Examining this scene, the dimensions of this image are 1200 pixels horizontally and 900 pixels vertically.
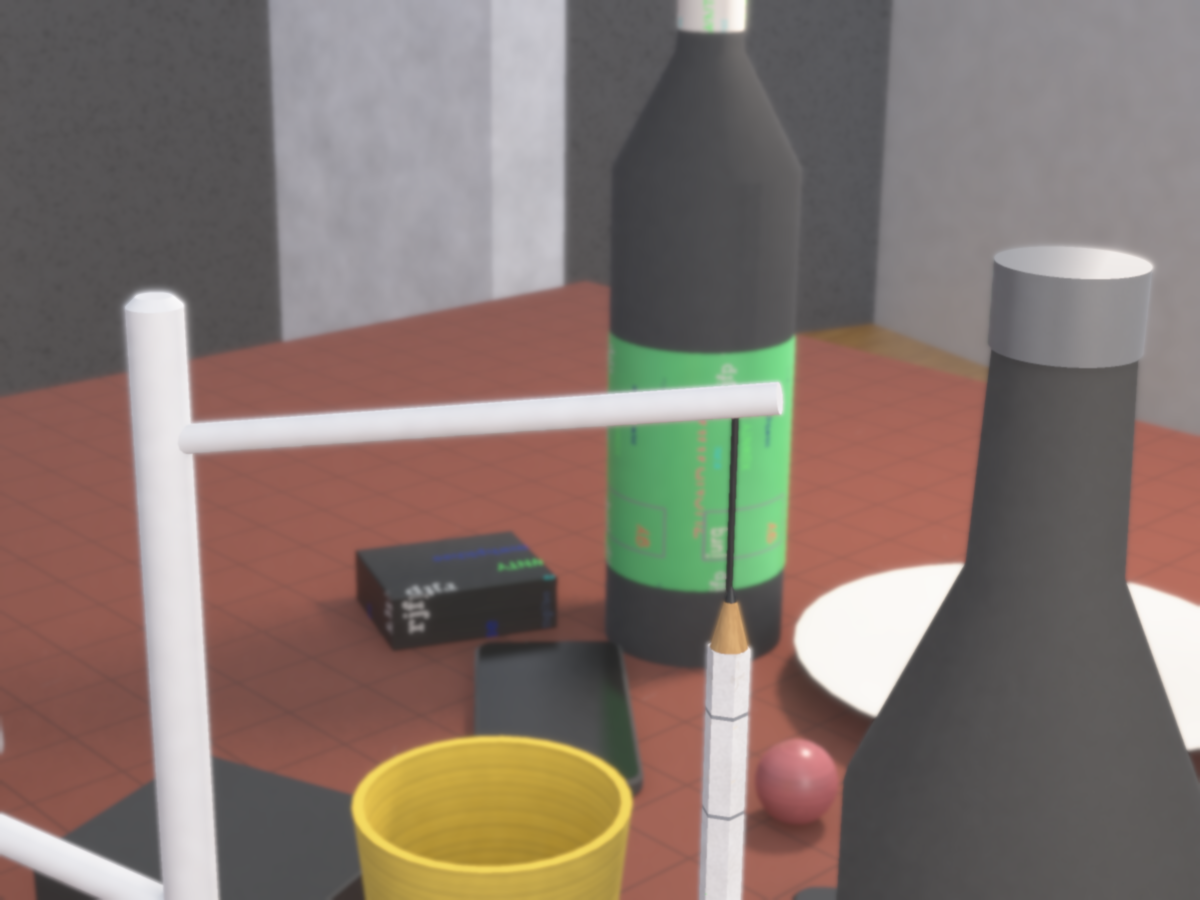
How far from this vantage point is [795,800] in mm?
745

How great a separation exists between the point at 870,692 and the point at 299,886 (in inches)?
12.21

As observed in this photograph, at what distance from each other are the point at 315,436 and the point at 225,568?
0.674 m

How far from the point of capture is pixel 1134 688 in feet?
1.221

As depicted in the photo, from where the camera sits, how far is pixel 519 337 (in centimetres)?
149.1

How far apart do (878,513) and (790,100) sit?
3471 mm

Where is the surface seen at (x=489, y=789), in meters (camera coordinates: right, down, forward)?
(-0.034, 0.104, 0.582)

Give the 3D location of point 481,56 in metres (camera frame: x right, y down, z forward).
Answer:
(-0.119, -0.396, 1.907)

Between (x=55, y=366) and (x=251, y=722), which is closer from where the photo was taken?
(x=251, y=722)

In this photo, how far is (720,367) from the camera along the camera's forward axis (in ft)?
2.813

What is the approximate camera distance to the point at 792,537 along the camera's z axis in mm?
1074

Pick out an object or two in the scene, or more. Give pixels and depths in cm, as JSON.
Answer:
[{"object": "ball", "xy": [796, 782], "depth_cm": 74.4}, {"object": "bottle", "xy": [700, 329], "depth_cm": 85.2}]

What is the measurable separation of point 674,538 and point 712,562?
0.021m

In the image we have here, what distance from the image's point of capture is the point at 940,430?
4.169 ft

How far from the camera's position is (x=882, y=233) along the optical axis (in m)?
4.684

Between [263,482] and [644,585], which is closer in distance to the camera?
[644,585]

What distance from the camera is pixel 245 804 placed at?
700mm
